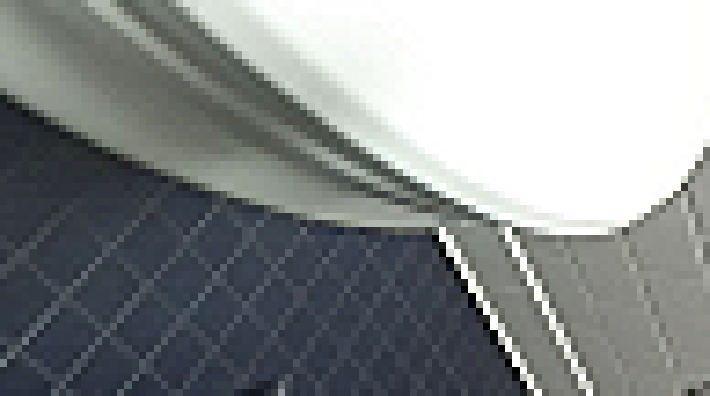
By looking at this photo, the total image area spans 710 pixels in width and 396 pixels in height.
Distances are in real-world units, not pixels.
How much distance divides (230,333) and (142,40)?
22.76 inches

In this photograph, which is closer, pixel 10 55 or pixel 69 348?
pixel 10 55

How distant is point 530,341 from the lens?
0.992 meters

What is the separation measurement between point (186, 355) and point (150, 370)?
37 mm

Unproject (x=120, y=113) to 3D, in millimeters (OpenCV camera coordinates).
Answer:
(-57, -21, 160)

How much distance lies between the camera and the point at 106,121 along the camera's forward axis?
16.5cm

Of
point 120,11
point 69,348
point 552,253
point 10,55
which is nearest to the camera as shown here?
point 120,11

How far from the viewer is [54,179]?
532mm

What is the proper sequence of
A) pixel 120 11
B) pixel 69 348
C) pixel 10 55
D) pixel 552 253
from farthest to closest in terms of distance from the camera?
pixel 552 253 → pixel 69 348 → pixel 10 55 → pixel 120 11

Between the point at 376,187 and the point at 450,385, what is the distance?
826 mm

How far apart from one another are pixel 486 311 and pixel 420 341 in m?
0.152

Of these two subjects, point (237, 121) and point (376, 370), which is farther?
point (376, 370)

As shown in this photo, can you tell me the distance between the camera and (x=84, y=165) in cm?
54.7

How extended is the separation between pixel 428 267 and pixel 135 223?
42.4 centimetres

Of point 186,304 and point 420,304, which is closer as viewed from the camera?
point 186,304

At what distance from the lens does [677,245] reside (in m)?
0.670

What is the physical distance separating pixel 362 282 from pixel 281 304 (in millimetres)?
123

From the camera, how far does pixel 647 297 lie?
0.761 meters

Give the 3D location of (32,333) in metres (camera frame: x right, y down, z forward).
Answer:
(-0.254, 0.106, 0.532)

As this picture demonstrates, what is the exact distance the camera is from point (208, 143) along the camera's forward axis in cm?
16.7

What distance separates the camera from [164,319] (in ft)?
2.010

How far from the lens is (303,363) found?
0.739 metres

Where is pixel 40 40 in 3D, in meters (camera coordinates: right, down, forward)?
(-0.067, -0.033, 0.139)
